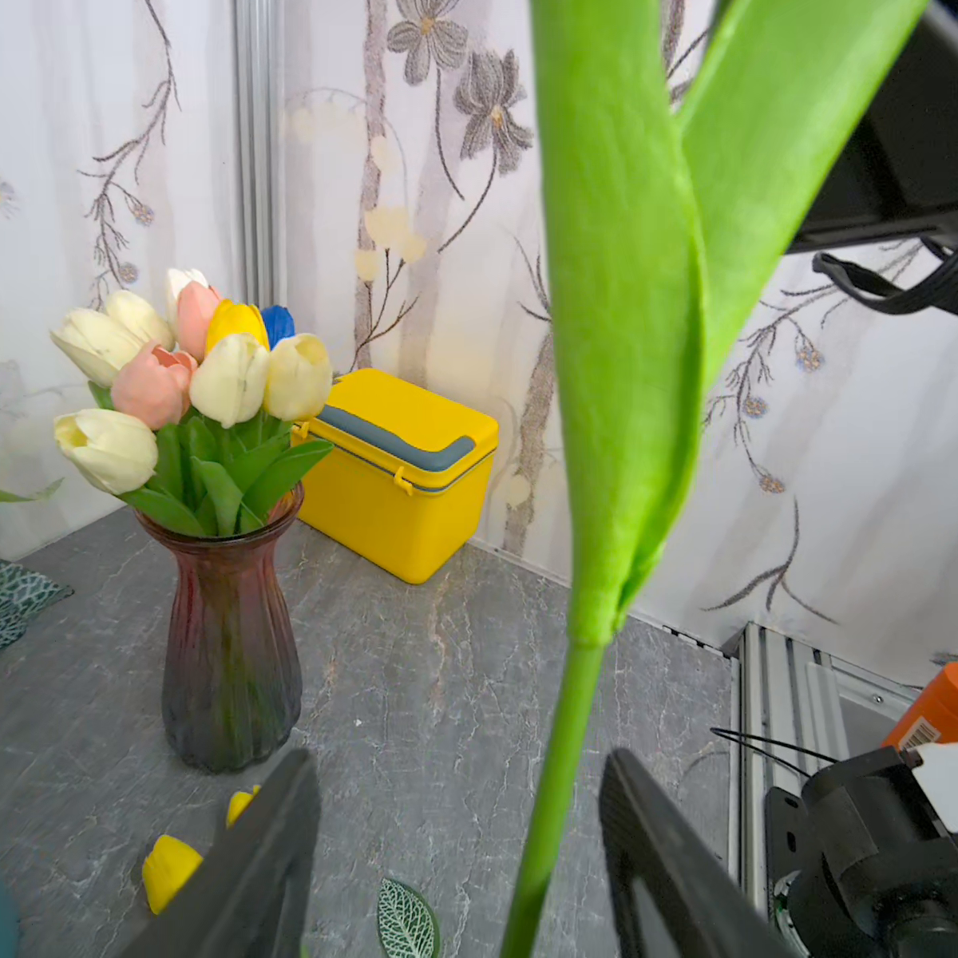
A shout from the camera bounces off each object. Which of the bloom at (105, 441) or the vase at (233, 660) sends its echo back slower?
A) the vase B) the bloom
A)
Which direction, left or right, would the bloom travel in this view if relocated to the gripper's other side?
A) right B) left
A)
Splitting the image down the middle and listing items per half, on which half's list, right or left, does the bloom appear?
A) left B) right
A)
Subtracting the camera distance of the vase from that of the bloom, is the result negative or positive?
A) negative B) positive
A)
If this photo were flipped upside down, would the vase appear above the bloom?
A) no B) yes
B)
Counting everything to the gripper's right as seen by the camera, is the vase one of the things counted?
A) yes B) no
B)
